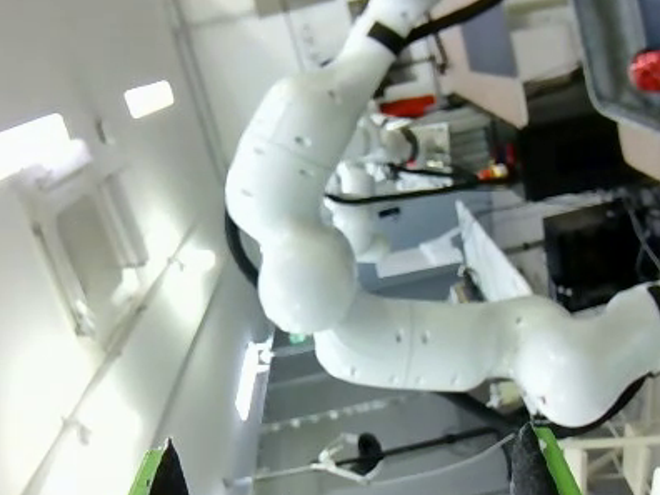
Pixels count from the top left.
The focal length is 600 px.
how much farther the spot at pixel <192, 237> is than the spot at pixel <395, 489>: 0.63 metres
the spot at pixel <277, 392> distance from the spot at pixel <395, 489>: 1.41 metres
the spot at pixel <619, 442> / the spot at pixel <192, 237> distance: 3.27 metres
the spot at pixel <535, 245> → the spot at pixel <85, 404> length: 2.27 metres
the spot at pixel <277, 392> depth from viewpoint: 4.81 metres
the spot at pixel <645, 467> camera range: 2.12 metres
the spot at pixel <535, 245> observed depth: 2.99 metres
